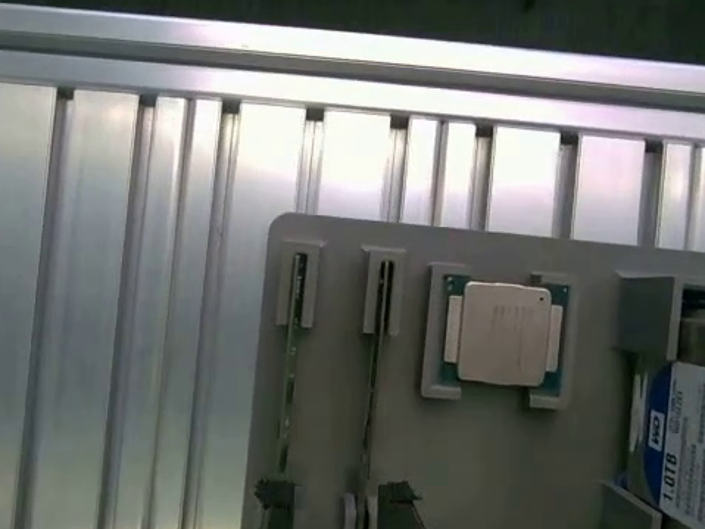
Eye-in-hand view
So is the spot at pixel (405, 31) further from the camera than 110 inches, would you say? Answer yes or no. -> no
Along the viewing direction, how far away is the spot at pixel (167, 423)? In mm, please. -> Close to 261 millimeters.
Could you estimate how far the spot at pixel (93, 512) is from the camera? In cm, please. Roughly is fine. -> It's roughly 26 centimeters from the lens.
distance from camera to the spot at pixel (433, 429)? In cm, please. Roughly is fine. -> Roughly 26 centimeters.
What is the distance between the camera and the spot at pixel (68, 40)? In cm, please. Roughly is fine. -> Looks like 27 centimeters.
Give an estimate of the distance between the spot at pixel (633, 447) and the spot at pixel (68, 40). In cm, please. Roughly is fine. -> They're about 32 centimeters apart.
